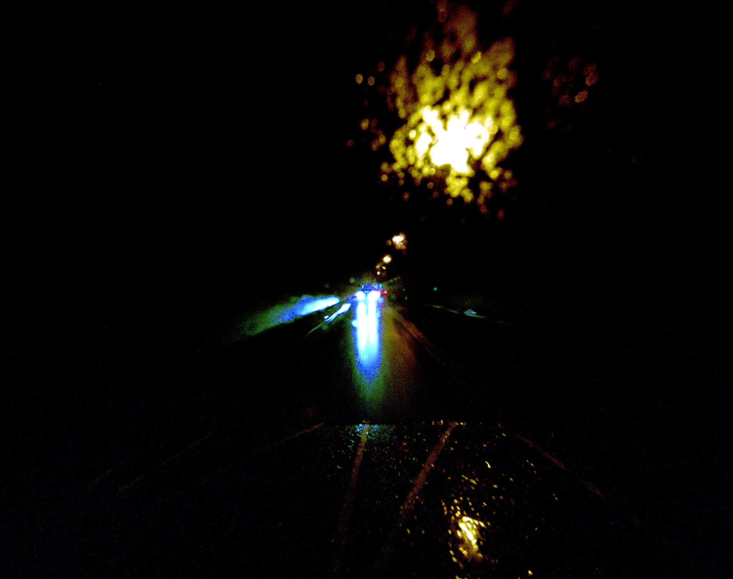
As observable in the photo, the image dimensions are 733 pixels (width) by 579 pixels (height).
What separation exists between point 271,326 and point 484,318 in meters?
9.38

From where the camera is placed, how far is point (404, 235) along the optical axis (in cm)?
1659

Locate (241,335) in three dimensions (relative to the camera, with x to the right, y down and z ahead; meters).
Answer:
(-3.45, 1.17, 7.01)

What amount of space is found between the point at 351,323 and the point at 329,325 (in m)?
1.09

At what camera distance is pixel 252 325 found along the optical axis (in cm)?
782

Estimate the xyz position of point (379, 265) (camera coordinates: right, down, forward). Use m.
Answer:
(1.69, -3.81, 36.63)

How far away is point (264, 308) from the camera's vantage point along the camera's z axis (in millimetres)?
8816

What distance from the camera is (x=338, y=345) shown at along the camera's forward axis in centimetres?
790

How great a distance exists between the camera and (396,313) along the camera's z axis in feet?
55.2

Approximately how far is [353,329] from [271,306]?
11.5ft

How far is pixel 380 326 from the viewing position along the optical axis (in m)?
11.5

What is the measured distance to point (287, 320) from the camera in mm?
10936

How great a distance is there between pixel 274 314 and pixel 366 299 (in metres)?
25.0

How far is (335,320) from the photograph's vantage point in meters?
14.1

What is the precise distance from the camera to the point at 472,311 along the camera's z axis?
50.6 ft

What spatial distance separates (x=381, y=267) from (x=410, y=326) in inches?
1105

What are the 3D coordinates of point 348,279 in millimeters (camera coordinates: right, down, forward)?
(-3196, -2067, 42552)
